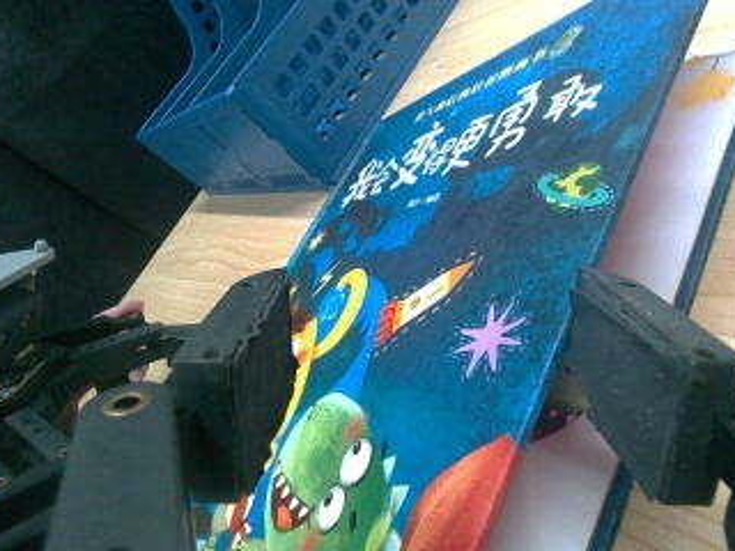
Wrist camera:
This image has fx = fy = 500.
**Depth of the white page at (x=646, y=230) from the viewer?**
6.1 in

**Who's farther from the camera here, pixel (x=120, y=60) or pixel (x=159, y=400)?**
Pixel (x=120, y=60)

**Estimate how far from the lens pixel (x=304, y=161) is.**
12.8 in

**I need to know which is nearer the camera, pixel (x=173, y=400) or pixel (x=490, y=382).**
Pixel (x=173, y=400)

